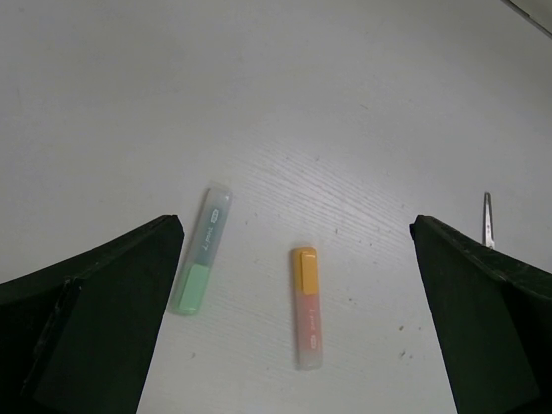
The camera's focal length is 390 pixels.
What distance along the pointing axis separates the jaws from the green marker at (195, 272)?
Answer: Roughly 0.075 meters
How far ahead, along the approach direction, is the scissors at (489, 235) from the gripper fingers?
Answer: Roughly 0.174 meters
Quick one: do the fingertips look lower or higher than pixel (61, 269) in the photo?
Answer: Higher
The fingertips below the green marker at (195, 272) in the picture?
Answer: No
